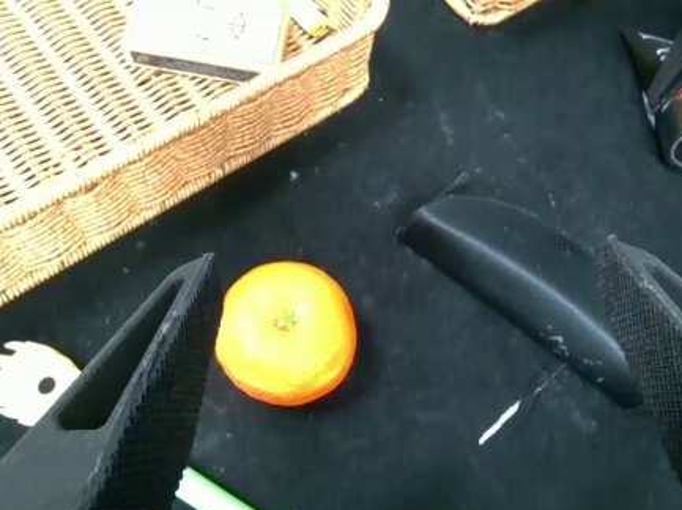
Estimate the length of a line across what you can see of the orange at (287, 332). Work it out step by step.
True size ≈ 7.2 cm
Opposite edges: (274, 404), (301, 263)
Size in the image = √((301 - 274)² + (404 - 263)²) = 144 px
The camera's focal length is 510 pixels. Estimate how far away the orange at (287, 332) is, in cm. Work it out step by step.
Depth = focal length × true size / size in the image = 510 × 7.2 / 144 = 25.5 cm
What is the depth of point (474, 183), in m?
0.35
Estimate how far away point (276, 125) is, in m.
0.32
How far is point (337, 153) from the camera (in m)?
0.34
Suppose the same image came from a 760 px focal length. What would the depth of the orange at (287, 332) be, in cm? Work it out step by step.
Depth = focal length × true size / size in the image = 760 × 7.2 / 144 = 38.0 cm
